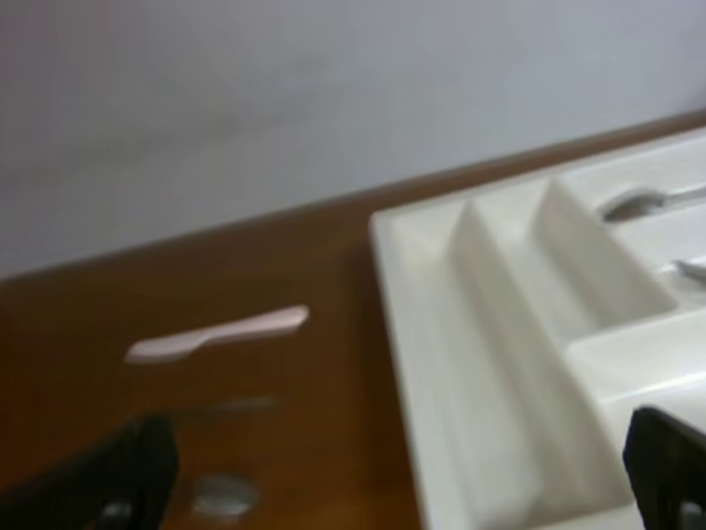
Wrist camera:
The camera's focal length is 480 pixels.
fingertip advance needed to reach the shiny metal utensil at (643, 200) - 0.37m.
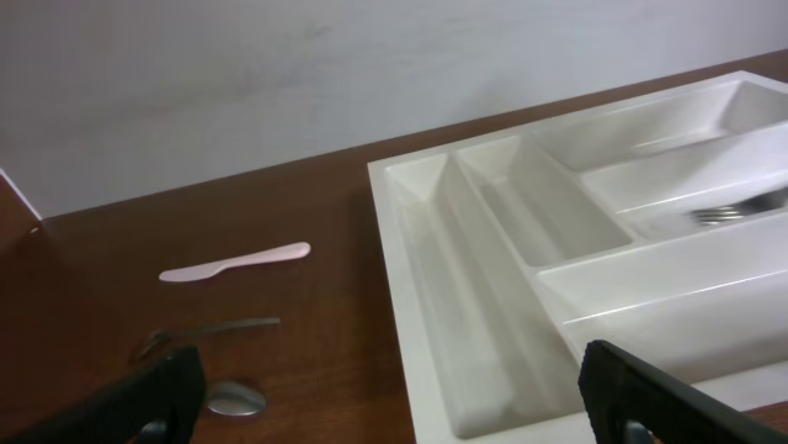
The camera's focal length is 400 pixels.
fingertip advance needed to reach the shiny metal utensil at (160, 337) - 0.20m.
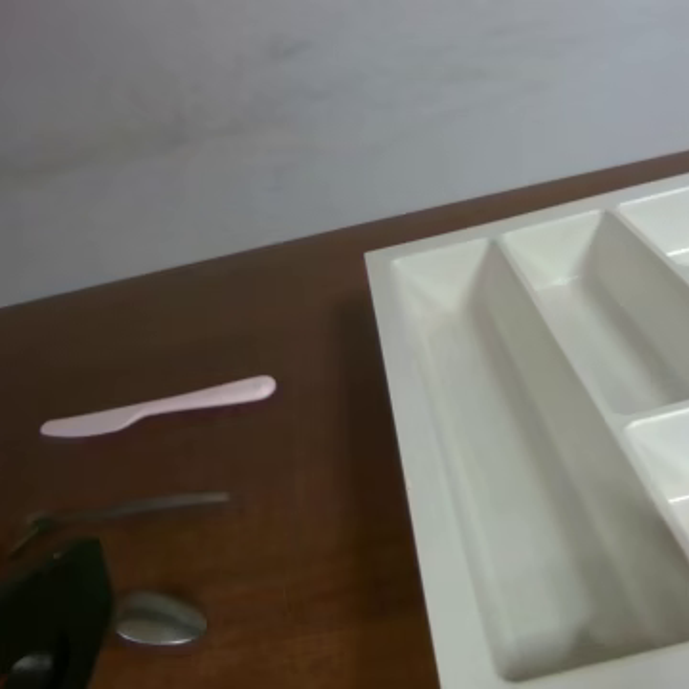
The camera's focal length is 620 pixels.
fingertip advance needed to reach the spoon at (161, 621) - 0.13m.
